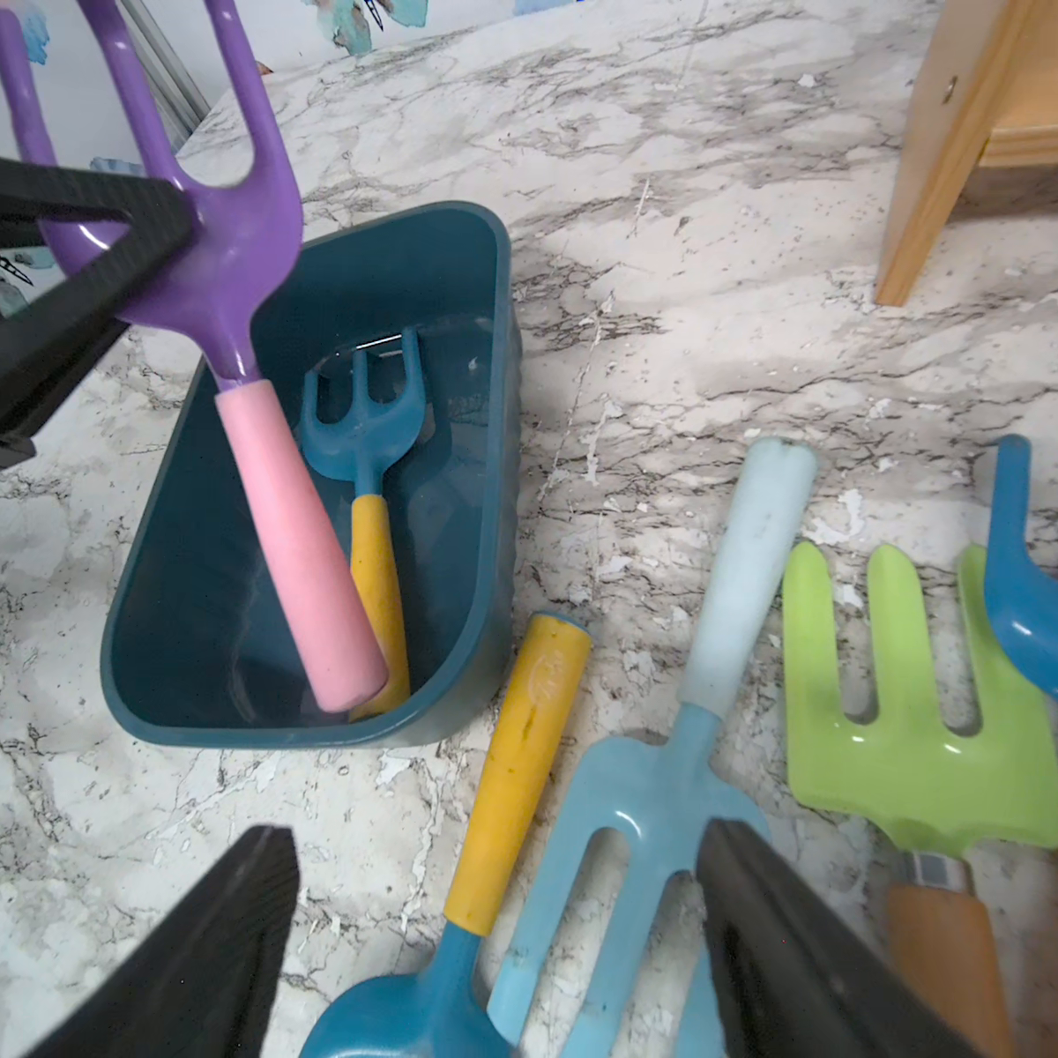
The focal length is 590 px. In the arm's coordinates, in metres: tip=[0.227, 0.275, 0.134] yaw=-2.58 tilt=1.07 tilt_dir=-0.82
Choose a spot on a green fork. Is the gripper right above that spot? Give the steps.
Green fork: pixel (947, 787)
Going straight down, the gripper lands at: (604, 902)
Offset right in the picture: about 0.105 m
Offset up in the picture: about 0.027 m
Picture right, in the arm's axes = (cos(yaw), sin(yaw)) = (cos(-2.58), sin(-2.58)) = (-0.846, -0.533)
Picture up, in the arm's axes = (-sin(yaw), cos(yaw)) = (0.533, -0.846)
Move = offset right * picture right + offset up * picture up = 0.105 * (-0.846, -0.533) + 0.027 * (0.533, -0.846) = (-0.074, -0.079) m
Target = tip + move = (0.227, 0.275) + (-0.074, -0.079) = (0.153, 0.196) m
Length of the move = sqrt((-0.074)^2 + (-0.079)^2) = 0.108 m
Lined up (within 0.02 m)? 0.108 >= 0.02, so no
